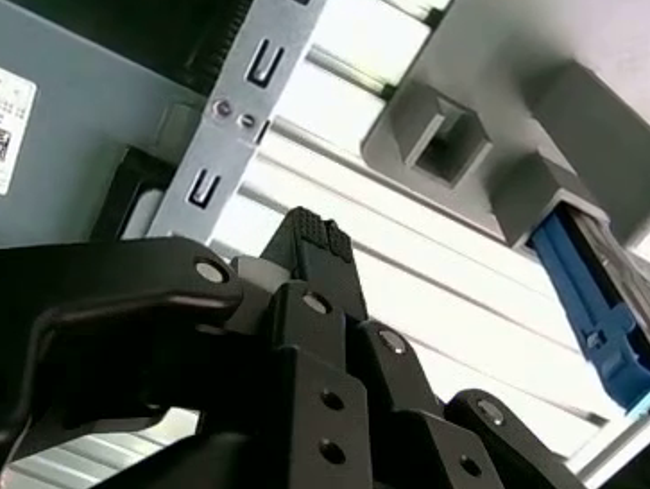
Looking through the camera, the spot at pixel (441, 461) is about 9.1cm away.
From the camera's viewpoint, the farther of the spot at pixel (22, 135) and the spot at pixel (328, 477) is the spot at pixel (22, 135).
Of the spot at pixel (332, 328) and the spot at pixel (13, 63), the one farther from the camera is the spot at pixel (13, 63).
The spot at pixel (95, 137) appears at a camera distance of 19.9cm.
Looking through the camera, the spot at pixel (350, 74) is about 35.4cm away.
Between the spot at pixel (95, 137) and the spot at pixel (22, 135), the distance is 2.1cm.
